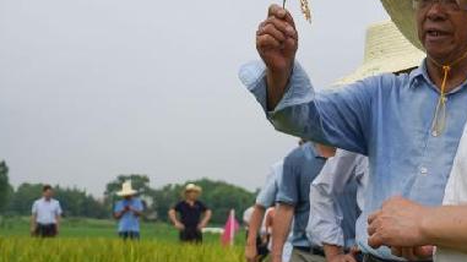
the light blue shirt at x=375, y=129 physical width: 0.53 m
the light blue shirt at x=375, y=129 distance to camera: 2.29 m
